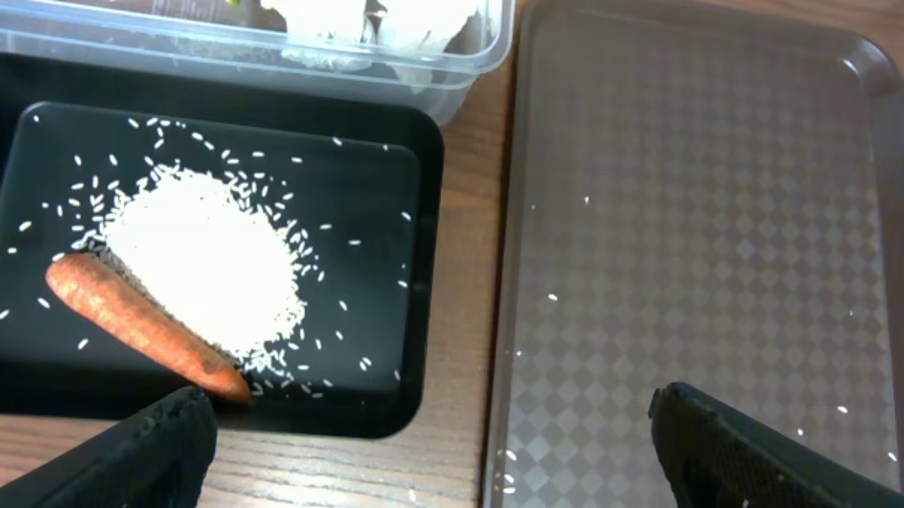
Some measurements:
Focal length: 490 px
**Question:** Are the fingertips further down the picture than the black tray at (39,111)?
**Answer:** Yes

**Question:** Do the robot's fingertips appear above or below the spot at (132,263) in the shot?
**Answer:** Below

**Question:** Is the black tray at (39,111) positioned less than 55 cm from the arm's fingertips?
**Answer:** Yes

